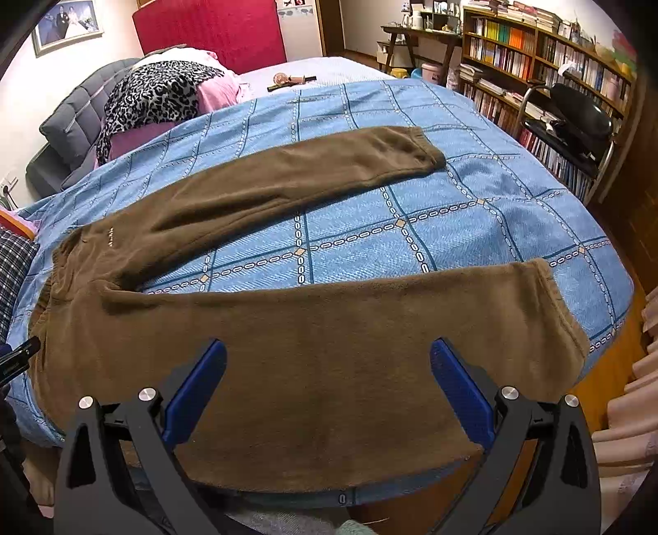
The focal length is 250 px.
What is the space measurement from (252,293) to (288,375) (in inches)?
3.61

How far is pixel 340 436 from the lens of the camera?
18.3 centimetres

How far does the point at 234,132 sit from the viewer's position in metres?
0.538

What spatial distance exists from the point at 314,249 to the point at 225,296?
0.398 feet

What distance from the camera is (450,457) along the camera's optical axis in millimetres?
157

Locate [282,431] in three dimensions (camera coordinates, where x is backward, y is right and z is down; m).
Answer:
(-0.189, -0.039, 0.143)

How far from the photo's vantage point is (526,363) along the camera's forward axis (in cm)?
17.8

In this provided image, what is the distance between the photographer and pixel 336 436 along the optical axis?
0.184 m

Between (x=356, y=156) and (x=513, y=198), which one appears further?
(x=356, y=156)

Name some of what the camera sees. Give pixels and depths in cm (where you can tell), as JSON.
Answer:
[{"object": "black chair", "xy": [575, 119]}, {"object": "pants", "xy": [329, 329], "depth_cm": 22.5}]

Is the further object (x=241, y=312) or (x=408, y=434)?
(x=241, y=312)

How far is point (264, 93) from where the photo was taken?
4.184 ft

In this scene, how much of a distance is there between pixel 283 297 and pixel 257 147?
0.393 metres

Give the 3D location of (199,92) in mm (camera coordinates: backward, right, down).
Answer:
(-788, -547, -769)

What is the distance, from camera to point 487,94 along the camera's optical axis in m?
1.494

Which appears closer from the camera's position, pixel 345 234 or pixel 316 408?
pixel 316 408

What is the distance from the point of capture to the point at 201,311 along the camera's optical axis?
25.3 centimetres

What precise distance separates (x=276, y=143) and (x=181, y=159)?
0.856 ft
